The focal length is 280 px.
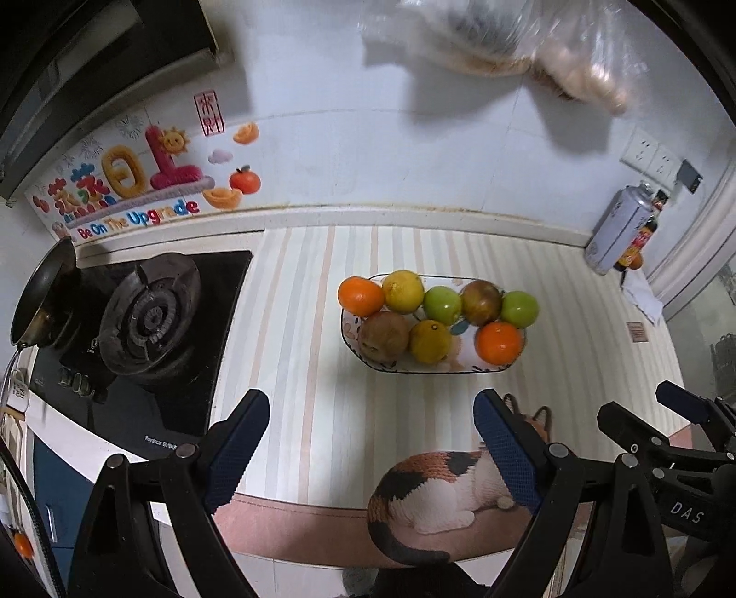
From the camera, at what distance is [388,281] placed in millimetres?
380

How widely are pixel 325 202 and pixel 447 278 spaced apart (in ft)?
0.85

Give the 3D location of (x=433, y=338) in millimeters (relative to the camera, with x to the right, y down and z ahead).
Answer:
(78, 32, 341)

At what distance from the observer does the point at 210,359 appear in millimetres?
377

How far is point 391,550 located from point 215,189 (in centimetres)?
64.2

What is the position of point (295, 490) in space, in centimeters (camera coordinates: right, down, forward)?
(-9.3, 22.3, 29.5)

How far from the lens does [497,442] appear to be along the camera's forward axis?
0.09 metres

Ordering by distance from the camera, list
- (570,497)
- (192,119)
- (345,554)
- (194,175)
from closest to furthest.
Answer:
(570,497) → (345,554) → (192,119) → (194,175)

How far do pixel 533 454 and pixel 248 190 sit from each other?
543mm

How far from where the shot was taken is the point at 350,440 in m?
0.33

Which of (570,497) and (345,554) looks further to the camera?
(345,554)

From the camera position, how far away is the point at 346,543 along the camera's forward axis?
0.26m

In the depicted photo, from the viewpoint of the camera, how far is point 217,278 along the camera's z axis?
0.46m

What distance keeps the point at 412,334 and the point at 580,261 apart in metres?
0.47

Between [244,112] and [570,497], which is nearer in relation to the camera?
[570,497]

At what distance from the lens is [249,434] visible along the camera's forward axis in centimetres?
9.0

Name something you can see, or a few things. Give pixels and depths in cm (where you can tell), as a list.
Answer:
- patterned oval plate (460,366): 36.2 cm
- brown pear (384,336): 33.6 cm
- pan (39,292)
- plastic bag (506,41)
- gas stove (147,317): 39.3 cm

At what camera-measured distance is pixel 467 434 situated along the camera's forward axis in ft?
1.09
